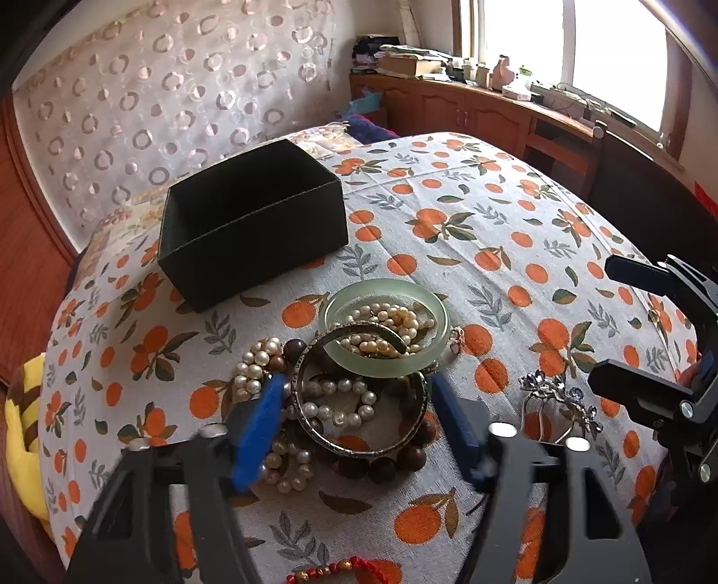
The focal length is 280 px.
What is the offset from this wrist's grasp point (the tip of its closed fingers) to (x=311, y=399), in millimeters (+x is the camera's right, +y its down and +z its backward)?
(-24, 13, -4)

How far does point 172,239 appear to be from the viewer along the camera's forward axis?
0.167 m

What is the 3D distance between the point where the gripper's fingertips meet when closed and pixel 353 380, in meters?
0.008

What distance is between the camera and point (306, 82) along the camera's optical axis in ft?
4.961

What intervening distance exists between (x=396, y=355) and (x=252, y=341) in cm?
8.9

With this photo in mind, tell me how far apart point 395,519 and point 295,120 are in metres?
2.244

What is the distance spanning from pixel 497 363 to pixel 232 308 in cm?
17.5

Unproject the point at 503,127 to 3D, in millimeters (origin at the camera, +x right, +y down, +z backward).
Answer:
(697, -854, -988)

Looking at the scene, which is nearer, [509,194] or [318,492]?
[318,492]

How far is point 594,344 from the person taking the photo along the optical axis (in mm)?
140

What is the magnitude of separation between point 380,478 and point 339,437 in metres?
0.030

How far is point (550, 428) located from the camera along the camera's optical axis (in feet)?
0.375

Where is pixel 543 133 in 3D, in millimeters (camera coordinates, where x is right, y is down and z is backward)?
(827, -768, -846)

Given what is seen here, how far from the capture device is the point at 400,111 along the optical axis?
148.7 cm

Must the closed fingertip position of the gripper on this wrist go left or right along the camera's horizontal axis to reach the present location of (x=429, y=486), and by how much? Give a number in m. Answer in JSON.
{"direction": "right", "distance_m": 0.034}

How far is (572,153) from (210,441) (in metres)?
1.350

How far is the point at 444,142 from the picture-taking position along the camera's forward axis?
1.114ft

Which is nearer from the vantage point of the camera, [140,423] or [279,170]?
[140,423]

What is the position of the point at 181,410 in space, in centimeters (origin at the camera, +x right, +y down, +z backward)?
(-10.9, 6.4, -13.4)

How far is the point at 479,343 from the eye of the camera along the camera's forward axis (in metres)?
0.150

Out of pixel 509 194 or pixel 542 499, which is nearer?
pixel 542 499

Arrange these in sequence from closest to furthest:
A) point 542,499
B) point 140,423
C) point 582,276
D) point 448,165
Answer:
1. point 542,499
2. point 140,423
3. point 582,276
4. point 448,165

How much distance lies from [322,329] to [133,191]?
2.162 metres

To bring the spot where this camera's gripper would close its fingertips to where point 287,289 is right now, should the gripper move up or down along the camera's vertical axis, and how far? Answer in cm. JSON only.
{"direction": "up", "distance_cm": 4.6}

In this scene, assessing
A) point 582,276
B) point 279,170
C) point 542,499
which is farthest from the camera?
point 279,170

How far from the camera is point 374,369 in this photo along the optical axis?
0.125 m

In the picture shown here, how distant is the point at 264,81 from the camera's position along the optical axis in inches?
54.29
